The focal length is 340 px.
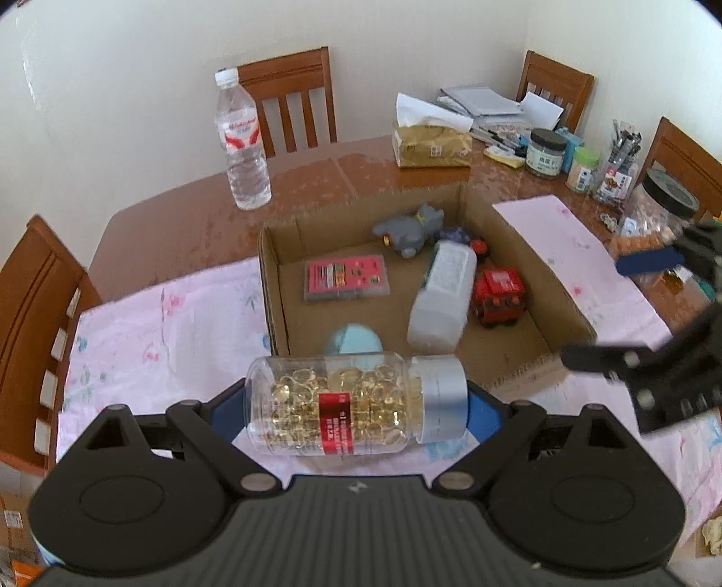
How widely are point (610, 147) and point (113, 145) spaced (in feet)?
4.80

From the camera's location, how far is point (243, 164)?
0.43 metres

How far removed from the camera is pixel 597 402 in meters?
0.26

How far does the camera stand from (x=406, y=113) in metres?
0.49

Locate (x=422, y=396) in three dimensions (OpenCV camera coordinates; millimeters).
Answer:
(24, 35, 123)

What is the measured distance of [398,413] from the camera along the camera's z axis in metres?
0.12

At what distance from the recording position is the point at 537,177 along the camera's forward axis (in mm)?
516

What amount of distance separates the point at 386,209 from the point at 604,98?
46.24 inches

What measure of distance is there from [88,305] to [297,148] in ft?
3.20

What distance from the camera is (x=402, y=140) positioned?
19.88 inches

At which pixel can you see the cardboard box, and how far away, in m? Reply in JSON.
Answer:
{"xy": [560, 289], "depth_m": 0.258}

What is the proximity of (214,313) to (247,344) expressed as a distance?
6.5cm

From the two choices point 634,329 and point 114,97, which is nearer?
point 634,329

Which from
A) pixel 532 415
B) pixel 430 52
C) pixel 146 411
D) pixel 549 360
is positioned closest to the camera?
pixel 532 415

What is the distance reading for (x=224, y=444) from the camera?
2.84 inches

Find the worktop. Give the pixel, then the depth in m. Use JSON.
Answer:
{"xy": [190, 226], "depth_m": 0.481}

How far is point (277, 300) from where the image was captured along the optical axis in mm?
315

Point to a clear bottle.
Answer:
(357, 402)

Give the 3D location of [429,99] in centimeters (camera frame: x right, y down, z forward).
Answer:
(30.0, -86.1, 120.7)
